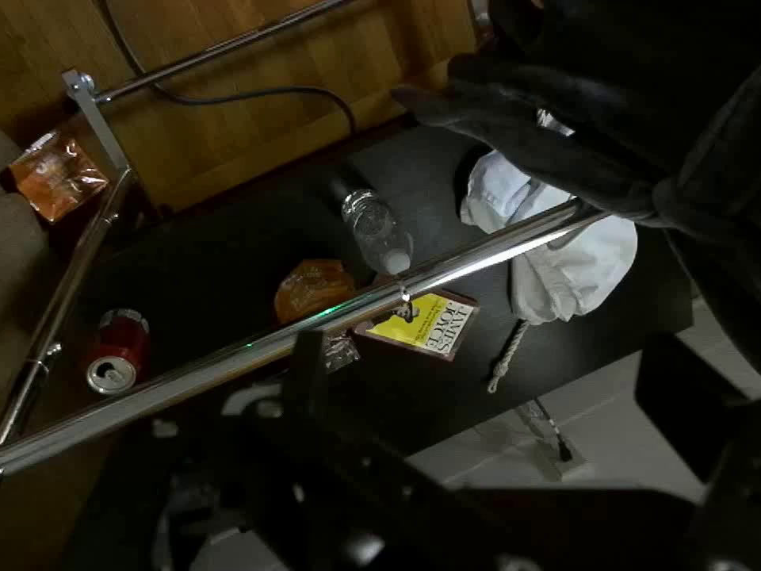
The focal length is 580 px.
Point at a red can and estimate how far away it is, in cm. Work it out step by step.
Position in the image: (120, 350)
Edges: (94, 343), (147, 363)
Size in pixels = sqrt((147 - 94)**2 + (363 - 343)**2) = 57 px
True size ~ 6.5 cm
Depth = focal length * true size / size in pixels = 580 * 6.5 / 57 = 66.1 cm
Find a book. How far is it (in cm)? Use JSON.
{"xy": [426, 321], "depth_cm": 90.3}
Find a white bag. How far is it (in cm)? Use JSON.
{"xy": [572, 270], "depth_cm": 85.4}
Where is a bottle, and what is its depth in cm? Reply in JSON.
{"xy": [378, 231], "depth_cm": 71.5}
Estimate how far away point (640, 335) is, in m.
1.045
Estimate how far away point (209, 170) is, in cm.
117.9
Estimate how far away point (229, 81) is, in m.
1.115
